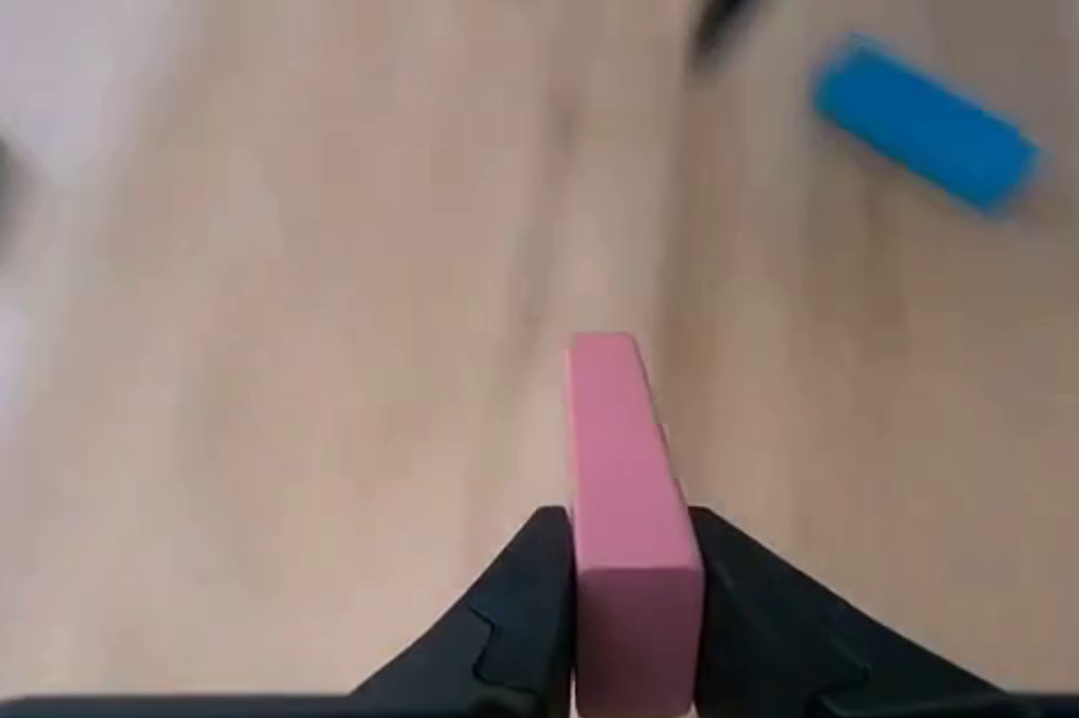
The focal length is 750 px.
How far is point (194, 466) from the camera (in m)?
0.255
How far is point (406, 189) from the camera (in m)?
0.288
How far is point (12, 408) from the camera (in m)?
0.273
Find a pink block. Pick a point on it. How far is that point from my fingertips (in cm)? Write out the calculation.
Where the fingertips would meet: at (616, 552), depth ~ 11.0 cm
Pink block: at (640, 571), depth ~ 8.2 cm
Forward = object depth - fingertip depth = 8.2 - 11.0 = -2.8 cm
Right of the fingertips ~ 0.0 cm
Down from the fingertips ~ -0.3 cm
Straight-line distance = sqrt(forward**2 + right**2 + down**2) = sqrt((-2.8)**2 + 0.0**2 + (-0.3)**2) = 2.8 cm
